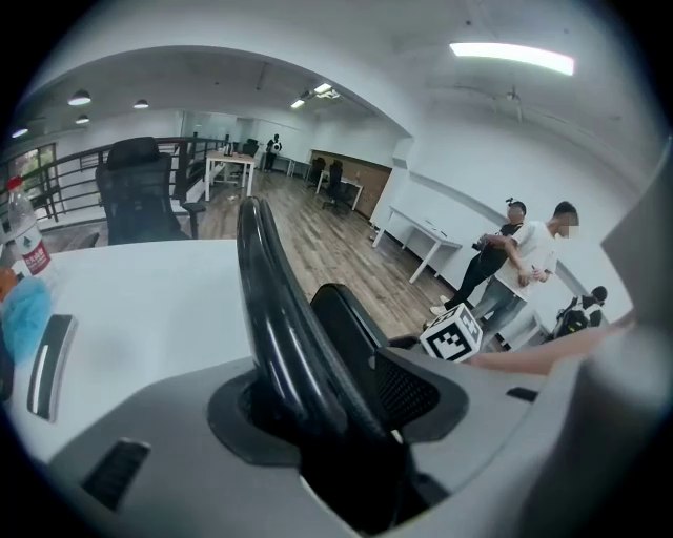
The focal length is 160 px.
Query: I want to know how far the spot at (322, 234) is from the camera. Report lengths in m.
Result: 2.460 metres.
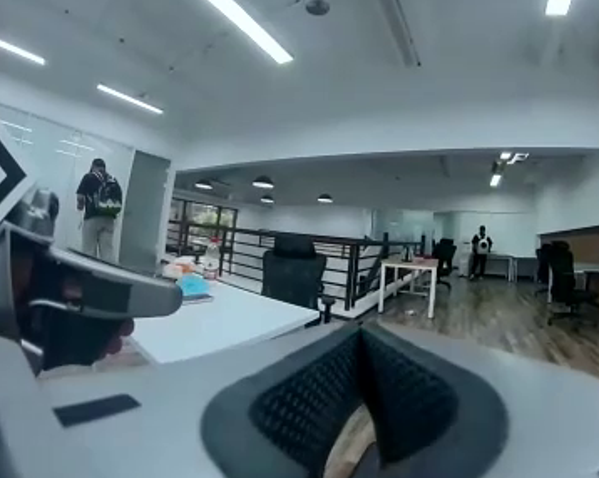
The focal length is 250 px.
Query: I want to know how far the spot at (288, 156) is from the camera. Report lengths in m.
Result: 4.093 metres.
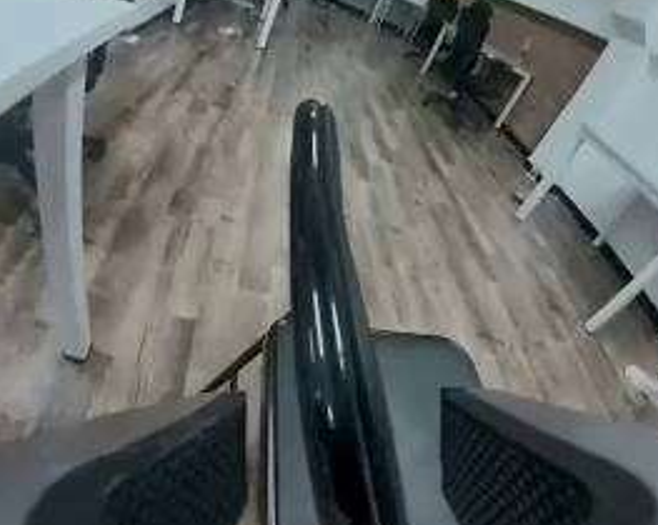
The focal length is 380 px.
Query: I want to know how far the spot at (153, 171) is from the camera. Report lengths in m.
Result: 1.335 metres.
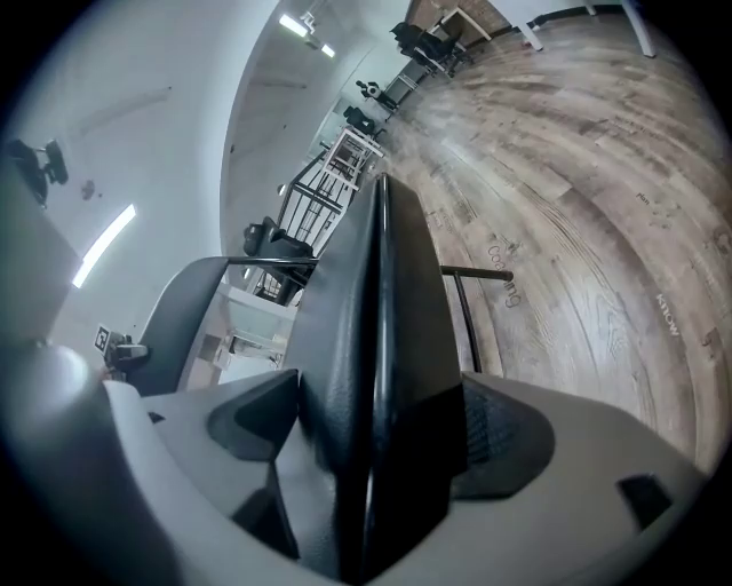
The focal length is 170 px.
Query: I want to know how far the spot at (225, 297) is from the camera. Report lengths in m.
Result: 0.598 metres.
